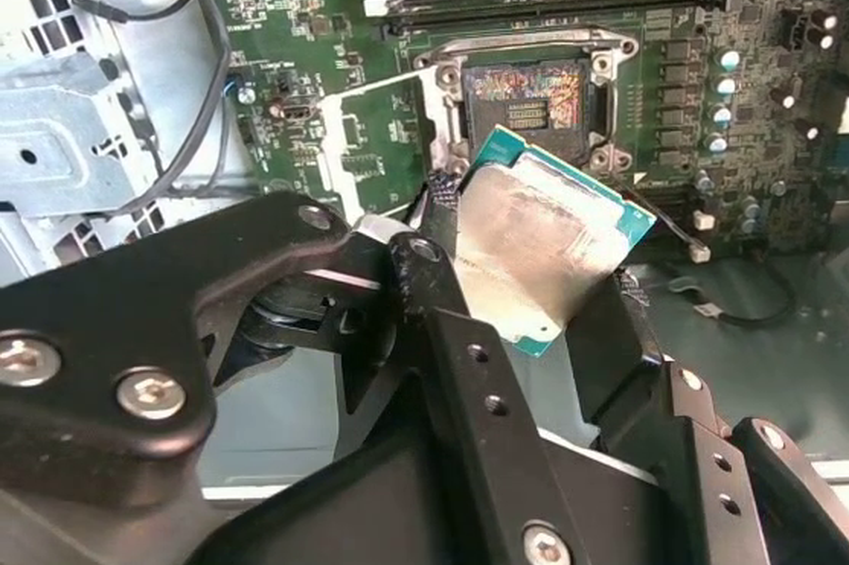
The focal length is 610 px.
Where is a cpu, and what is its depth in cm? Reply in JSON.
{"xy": [534, 239], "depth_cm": 14.4}
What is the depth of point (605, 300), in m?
0.15
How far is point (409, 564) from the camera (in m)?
0.06
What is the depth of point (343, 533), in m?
0.06
